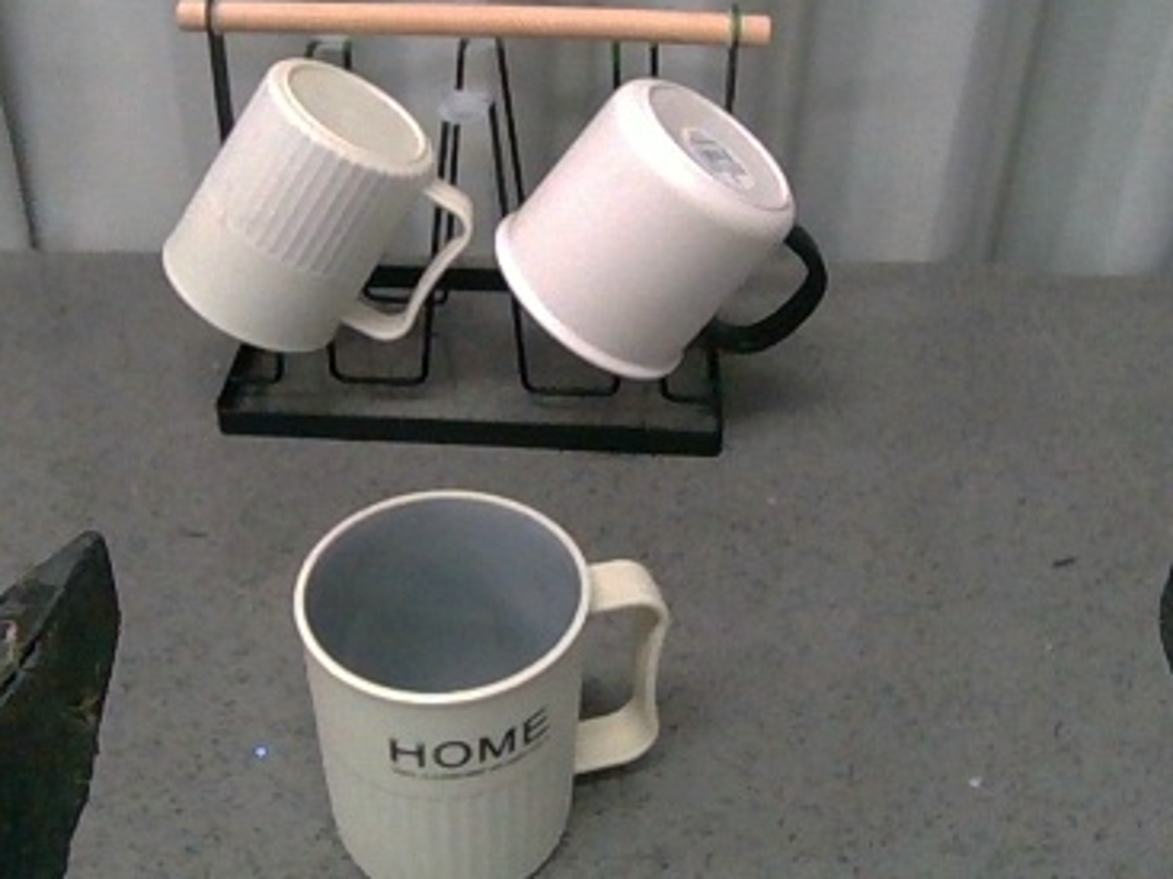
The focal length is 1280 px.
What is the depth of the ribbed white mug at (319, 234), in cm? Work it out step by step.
Real size ≈ 11.6 cm
Endpoints: (250, 347), (398, 107)
Size in pixels = √((398 − 250)² + (347 − 107)²) = 282 px
Distance = focal length × real size ÷ size in pixels = 1280 × 11.6 ÷ 282 = 52.7 cm
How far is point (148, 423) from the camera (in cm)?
58.1
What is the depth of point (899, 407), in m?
0.593
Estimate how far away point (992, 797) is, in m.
0.408
